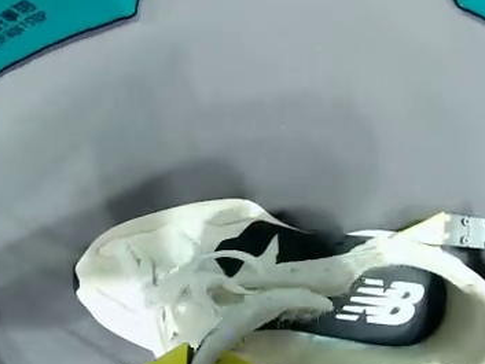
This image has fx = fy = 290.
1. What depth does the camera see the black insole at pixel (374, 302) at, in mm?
In this image, the depth of the black insole at pixel (374, 302) is roughly 161 millimetres.
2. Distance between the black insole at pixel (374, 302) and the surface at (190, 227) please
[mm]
The vector from the black insole at pixel (374, 302) to the surface at (190, 227) has a length of 129 millimetres.
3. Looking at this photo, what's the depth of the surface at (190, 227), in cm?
The depth of the surface at (190, 227) is 18.0 centimetres.
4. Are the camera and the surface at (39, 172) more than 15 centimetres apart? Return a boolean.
True
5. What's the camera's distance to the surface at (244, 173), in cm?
From the lens, the surface at (244, 173) is about 22.6 centimetres away.
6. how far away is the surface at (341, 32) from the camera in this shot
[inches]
Looking through the camera, the surface at (341, 32) is about 9.0 inches away.
